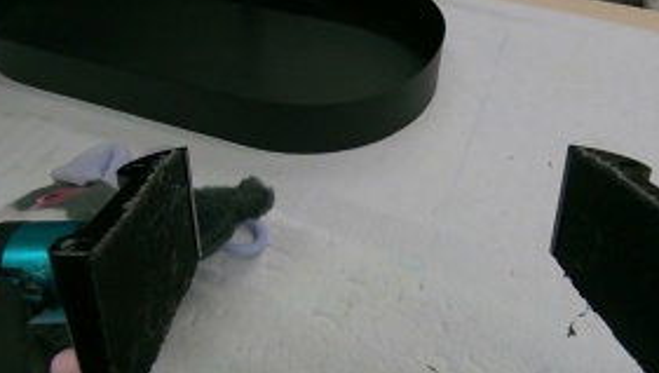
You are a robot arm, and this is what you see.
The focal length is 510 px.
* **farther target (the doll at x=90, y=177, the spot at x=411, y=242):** the spot at x=411, y=242
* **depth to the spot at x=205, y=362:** 176 mm
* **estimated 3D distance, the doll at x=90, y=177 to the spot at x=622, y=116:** 261 mm
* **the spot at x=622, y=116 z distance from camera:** 272 mm
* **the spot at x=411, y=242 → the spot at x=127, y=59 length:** 209 mm
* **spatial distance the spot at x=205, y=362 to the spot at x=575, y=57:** 278 mm
